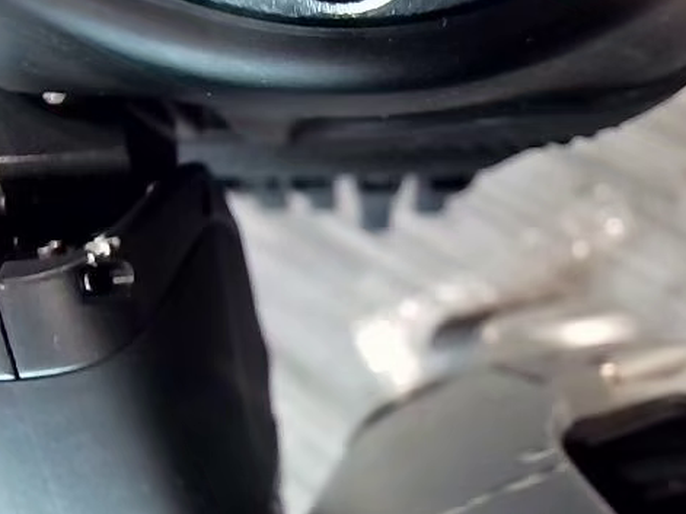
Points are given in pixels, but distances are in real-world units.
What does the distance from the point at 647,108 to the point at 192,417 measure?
81 mm

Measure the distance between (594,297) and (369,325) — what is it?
0.945ft

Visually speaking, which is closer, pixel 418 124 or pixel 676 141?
pixel 418 124

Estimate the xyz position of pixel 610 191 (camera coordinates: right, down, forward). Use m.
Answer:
(0.326, -0.080, 0.569)

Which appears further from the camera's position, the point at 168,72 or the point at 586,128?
the point at 586,128

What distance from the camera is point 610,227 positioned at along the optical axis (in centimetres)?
57.2

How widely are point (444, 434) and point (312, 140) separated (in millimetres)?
145

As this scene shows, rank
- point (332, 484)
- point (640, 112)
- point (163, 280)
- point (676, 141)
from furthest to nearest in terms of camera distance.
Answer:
point (676, 141)
point (332, 484)
point (640, 112)
point (163, 280)

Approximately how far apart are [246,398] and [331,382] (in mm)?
624

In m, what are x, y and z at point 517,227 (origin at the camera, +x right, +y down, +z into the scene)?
(0.226, -0.038, 0.595)

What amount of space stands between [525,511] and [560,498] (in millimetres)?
13

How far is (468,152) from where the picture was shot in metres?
0.07

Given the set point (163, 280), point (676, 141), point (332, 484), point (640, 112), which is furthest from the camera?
point (676, 141)

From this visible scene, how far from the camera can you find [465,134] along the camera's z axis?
7.0 centimetres

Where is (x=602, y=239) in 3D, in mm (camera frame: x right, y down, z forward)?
(319, -22, 575)

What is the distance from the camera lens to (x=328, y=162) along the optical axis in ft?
0.24

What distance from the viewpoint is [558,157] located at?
579mm

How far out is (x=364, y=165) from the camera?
73 millimetres

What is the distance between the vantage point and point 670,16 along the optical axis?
54 millimetres

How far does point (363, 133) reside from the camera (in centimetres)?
6.7

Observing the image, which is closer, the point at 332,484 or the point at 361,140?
the point at 361,140

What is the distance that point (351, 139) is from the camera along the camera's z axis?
6.9 cm

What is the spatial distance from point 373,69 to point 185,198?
2.9 centimetres
